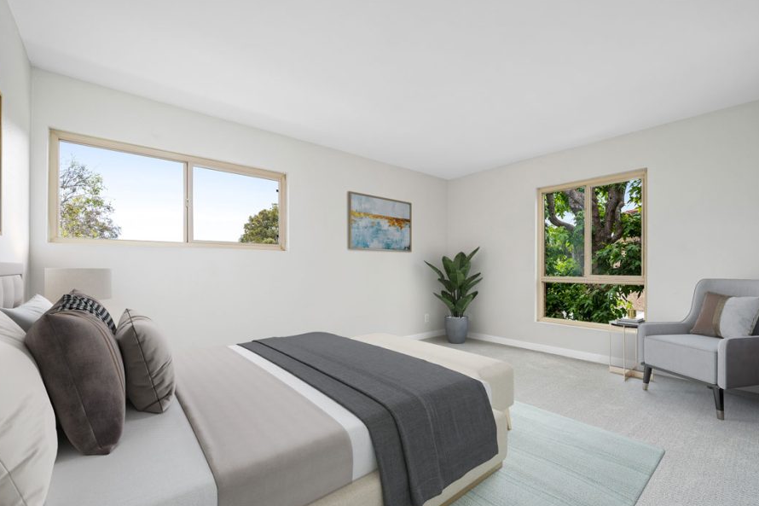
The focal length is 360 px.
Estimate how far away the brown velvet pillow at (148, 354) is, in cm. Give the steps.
Edge pixels: (137, 312), (156, 414)
Physical span ≈ 38.0 cm
Apparent span = √((156 − 137)² + (414 − 312)²) = 104 px
Distance = focal length × physical span / apparent span = 360 × 38.0 / 104 = 131.5 cm
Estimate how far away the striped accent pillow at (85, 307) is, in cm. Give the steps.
Edge pixels: (53, 305), (116, 329)
Physical span ≈ 28.4 cm
Apparent span = √((116 − 53)² + (329 − 305)²) = 67 px
Distance = focal length × physical span / apparent span = 360 × 28.4 / 67 = 152.6 cm
